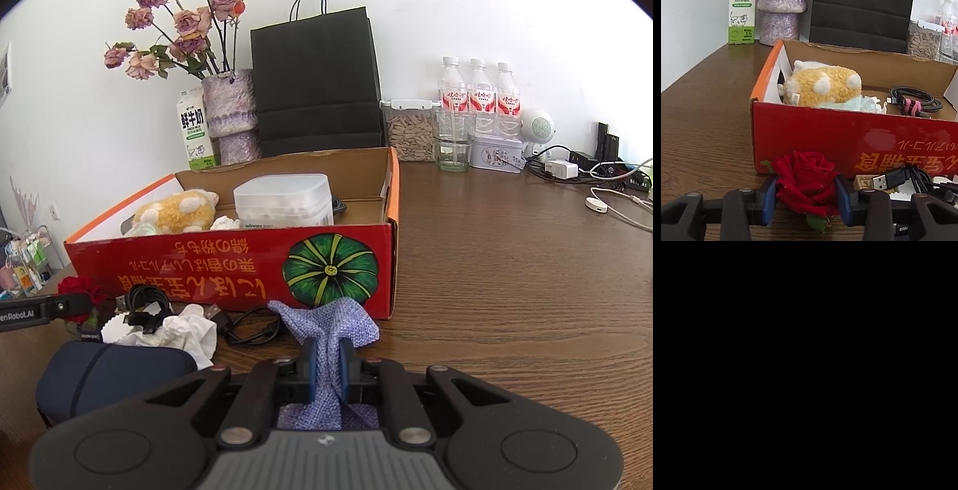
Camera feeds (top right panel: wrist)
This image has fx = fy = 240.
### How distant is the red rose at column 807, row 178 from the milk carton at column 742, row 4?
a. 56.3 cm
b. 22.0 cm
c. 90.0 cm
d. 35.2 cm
a

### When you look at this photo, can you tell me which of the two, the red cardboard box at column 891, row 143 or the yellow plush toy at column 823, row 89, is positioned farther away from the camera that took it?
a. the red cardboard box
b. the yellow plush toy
b

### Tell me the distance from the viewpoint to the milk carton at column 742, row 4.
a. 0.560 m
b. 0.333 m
a

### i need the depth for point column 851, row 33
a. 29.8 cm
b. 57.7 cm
b

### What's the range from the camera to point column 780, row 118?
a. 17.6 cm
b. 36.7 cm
a

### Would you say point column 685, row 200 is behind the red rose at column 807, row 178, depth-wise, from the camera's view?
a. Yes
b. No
b

